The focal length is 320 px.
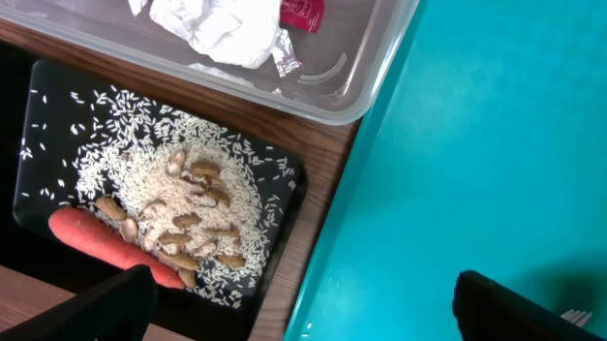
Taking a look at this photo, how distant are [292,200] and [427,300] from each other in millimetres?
154

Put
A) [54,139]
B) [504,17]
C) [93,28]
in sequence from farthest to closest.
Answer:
[54,139]
[93,28]
[504,17]

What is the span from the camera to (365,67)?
24.2 centimetres

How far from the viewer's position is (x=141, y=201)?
0.284 m

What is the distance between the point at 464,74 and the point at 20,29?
1.207 feet

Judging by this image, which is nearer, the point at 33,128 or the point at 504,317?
the point at 504,317

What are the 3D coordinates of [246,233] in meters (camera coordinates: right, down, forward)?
(-0.051, 0.057, 0.284)

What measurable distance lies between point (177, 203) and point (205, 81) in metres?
0.108

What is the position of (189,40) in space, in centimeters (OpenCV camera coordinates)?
(-8.0, -9.1, 21.9)

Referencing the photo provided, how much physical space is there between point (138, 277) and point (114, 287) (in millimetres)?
10

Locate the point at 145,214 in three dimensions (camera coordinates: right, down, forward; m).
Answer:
(-0.142, 0.040, 0.283)

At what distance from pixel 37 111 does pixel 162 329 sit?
23.5cm

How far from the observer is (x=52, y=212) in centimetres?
30.2

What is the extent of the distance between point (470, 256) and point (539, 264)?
58 millimetres

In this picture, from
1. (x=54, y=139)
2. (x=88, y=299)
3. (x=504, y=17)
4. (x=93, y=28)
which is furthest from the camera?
(x=54, y=139)

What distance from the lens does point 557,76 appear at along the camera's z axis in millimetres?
233

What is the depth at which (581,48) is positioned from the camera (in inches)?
8.95

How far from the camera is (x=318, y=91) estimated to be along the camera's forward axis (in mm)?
252

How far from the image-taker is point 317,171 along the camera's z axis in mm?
270

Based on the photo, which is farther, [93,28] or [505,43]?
[93,28]

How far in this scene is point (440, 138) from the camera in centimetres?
25.2

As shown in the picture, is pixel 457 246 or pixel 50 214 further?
pixel 50 214

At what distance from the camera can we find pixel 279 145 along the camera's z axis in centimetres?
26.6
